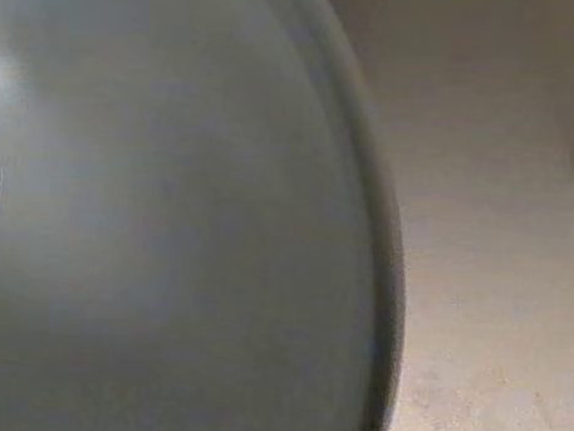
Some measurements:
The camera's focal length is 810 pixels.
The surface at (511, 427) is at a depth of 0.140 m.
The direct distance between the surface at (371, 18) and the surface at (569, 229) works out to 0.048 m.
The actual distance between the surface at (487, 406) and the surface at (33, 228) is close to 0.084 m.
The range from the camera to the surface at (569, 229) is 0.135 m.
